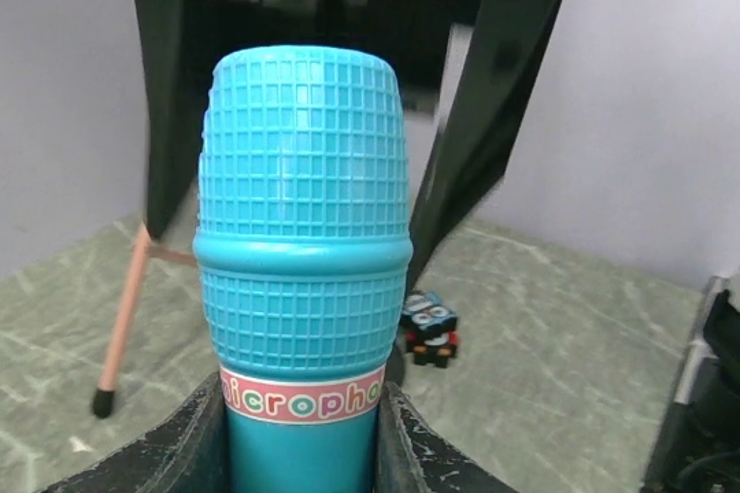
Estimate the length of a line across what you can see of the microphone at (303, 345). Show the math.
Real span ≈ 3.6 cm
Edges: (214, 345), (391, 345)
Span in the image = 391 - 214 = 177 px
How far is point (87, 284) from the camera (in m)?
0.701
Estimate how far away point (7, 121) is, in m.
0.648
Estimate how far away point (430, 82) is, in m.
0.223
